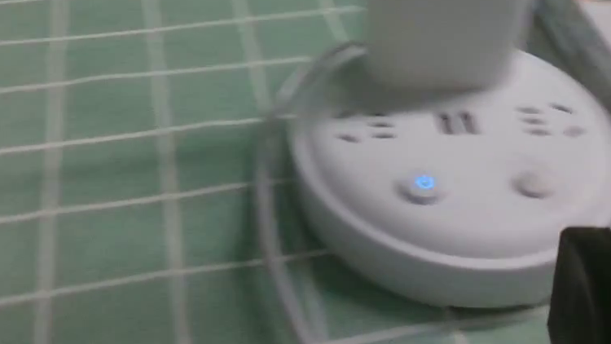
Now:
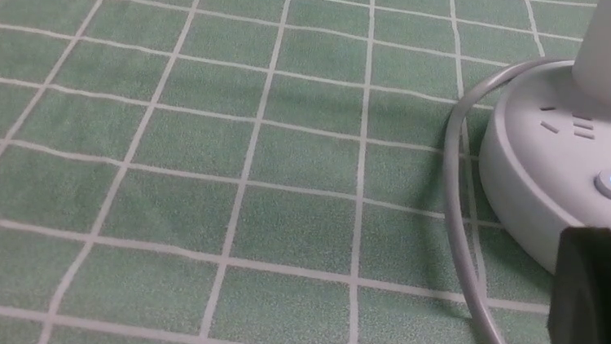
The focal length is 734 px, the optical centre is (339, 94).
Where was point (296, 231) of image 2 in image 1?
[115, 335]
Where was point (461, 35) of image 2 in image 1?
[255, 36]
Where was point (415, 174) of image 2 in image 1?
[232, 219]
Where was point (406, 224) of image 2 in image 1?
[231, 284]
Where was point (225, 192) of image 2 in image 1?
[27, 313]
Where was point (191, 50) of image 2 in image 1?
out of view
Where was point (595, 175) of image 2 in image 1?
[400, 181]
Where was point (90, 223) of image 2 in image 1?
out of view
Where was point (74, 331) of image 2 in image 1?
out of view
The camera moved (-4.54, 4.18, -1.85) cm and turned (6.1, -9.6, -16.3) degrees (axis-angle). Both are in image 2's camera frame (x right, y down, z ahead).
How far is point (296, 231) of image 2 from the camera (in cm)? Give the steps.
Match in image 1: (115, 335)
Lens distortion: small
Corrected for the turn = (115, 335) rotated by (-6.1, 9.6, 16.3) degrees = (169, 355)
Parallax in x = 169 − 296 = -127 px
Pixels from centre = 169 − 339 = -170 px
Depth = (focal length × move right − pixels from centre × move ahead) ÷ parallax = (734 × (-4.54) − (-170) × (-1.85)) ÷ (-127) = (-3332.36 − 314.5) ÷ (-127) = -3646.86 ÷ (-127) = 28.7 cm
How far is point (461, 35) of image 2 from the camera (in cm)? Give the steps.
Match in image 1: (255, 36)
Lens distortion: small
Corrected for the turn = (255, 36) rotated by (-6.1, 9.6, 16.3) degrees = (385, 110)
Parallax in x = 385 − 461 = -76 px
Pixels from centre = 385 − 339 = 46 px
Depth = (focal length × move right − pixels from centre × move ahead) ÷ parallax = (734 × (-4.54) − 46 × (-1.85)) ÷ (-76) = (-3332.36 − (-85.1)) ÷ (-76) = -3247.26 ÷ (-76) = 42.7 cm
